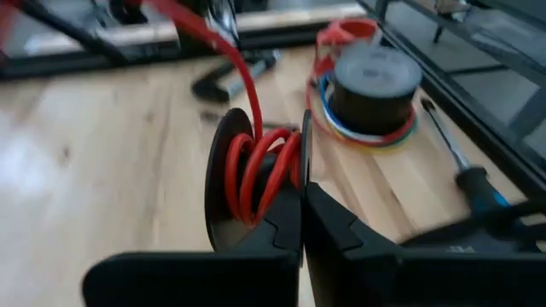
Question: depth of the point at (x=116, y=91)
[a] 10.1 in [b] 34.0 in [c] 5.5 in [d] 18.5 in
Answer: d

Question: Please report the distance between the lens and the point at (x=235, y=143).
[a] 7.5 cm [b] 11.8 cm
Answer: b

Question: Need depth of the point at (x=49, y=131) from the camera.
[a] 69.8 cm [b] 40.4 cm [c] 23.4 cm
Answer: b

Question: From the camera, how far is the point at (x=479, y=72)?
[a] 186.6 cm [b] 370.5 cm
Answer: a

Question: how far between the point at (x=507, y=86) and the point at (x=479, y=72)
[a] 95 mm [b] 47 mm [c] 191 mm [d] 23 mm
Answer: c

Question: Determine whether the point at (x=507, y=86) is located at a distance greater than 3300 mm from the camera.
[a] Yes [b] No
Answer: b

